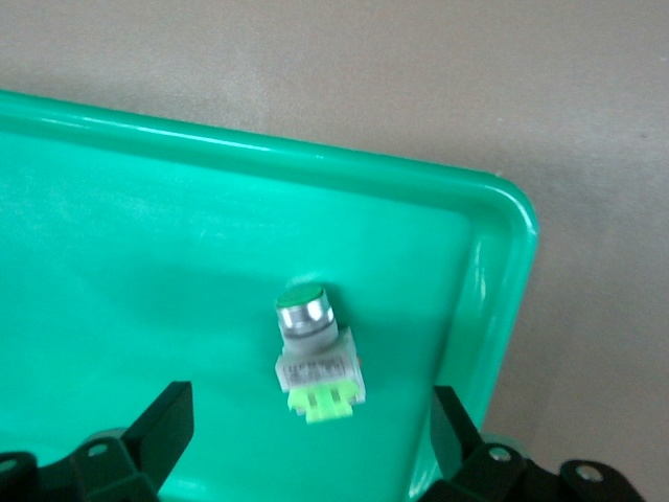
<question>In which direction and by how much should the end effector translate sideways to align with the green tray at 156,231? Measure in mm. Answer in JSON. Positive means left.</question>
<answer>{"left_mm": 85}</answer>
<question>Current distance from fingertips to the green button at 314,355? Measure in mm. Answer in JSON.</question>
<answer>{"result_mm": 34}</answer>
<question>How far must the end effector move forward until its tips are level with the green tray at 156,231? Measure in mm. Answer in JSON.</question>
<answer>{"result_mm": 54}</answer>
